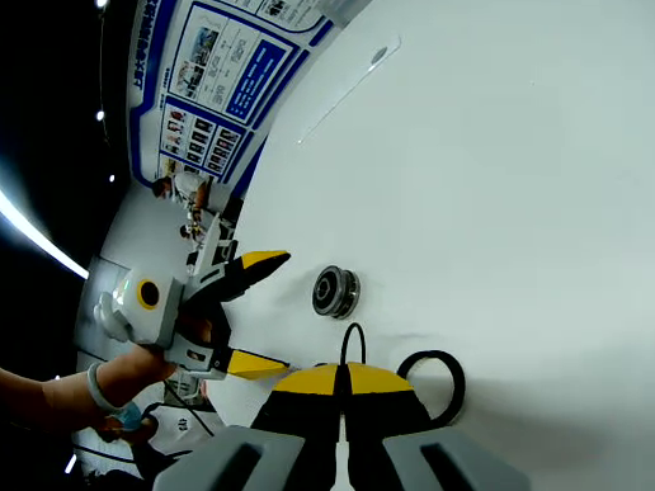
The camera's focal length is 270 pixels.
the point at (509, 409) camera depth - 83 mm
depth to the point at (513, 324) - 99 mm
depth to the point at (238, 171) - 3302 mm
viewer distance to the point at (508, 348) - 97 mm
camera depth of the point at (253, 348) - 374 mm
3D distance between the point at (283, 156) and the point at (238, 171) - 2979 mm
